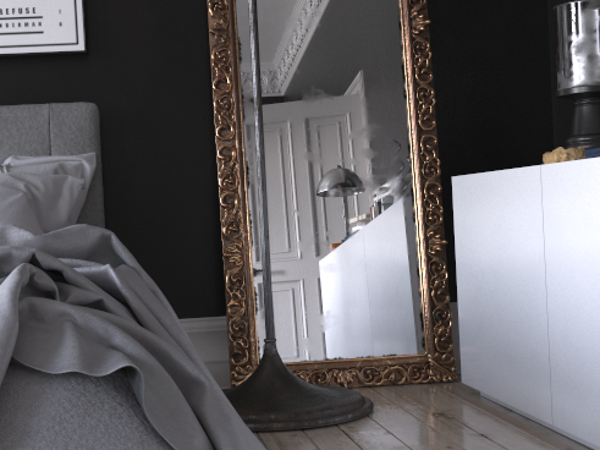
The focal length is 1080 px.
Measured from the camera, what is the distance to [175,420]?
2.10m

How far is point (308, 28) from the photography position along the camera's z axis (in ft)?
15.8

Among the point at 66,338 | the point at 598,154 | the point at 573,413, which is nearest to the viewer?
the point at 66,338

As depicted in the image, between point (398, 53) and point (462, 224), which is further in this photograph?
point (398, 53)

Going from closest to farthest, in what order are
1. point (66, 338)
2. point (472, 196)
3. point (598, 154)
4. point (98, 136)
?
point (66, 338) → point (598, 154) → point (472, 196) → point (98, 136)

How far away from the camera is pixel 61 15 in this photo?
15.3ft

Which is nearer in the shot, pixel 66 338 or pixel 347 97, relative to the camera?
pixel 66 338

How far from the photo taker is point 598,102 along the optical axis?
421 centimetres

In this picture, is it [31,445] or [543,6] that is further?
[543,6]

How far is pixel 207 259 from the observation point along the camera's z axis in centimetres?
483

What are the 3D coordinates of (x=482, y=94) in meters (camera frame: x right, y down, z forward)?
(0.82, -0.59, 5.04)

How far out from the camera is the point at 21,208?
4.04m

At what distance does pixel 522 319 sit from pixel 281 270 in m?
1.26

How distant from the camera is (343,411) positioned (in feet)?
13.1

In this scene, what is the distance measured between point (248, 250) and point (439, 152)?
3.31 ft

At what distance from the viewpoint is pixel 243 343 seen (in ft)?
15.3

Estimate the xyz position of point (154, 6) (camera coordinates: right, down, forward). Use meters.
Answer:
(-0.65, -0.97, 4.79)

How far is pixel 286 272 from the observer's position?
4.72 metres

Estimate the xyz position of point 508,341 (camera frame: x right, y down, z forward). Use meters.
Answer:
(0.74, 0.41, 3.92)

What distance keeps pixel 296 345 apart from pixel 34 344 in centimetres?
267

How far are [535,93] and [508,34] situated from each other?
29 centimetres

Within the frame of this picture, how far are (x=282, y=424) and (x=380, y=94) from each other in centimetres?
169

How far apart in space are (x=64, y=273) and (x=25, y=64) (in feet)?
8.67
